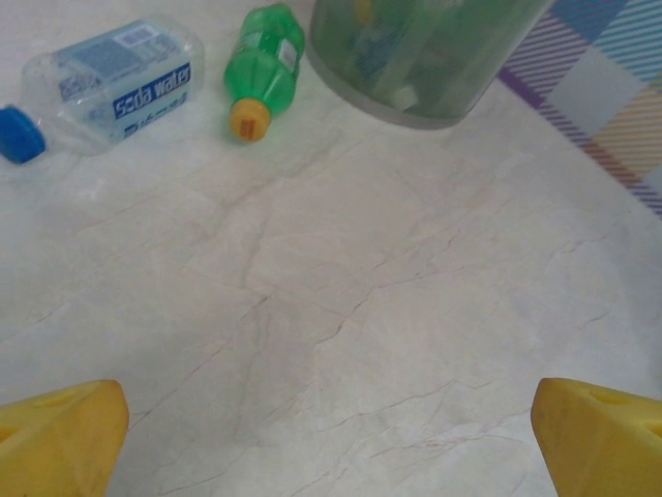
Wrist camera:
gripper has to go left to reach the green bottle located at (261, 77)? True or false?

True.

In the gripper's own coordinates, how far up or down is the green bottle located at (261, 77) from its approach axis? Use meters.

0.055 meters up.

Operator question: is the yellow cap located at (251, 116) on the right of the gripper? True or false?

False.

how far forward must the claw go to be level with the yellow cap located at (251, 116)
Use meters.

0.252 meters.

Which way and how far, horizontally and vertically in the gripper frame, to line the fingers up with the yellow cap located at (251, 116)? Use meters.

0.056 meters left, 0.028 meters up.

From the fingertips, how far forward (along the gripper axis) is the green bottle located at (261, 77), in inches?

11.0 inches.

